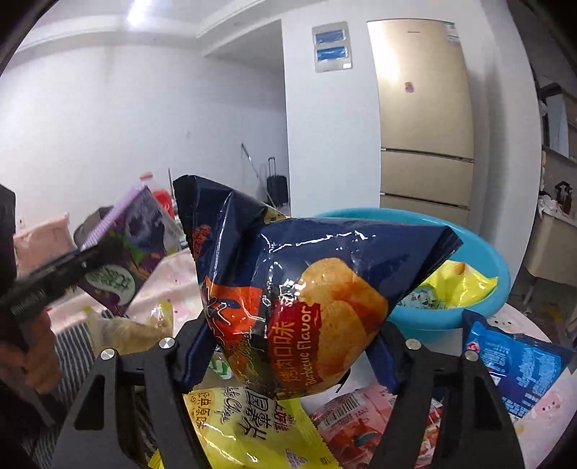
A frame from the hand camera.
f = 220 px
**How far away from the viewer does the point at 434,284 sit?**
213 mm

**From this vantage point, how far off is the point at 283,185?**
3508 mm

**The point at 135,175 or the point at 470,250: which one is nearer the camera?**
the point at 470,250

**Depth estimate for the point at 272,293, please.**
75 mm

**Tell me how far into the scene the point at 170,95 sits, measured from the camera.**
1887 mm

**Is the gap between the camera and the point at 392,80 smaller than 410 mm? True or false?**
false

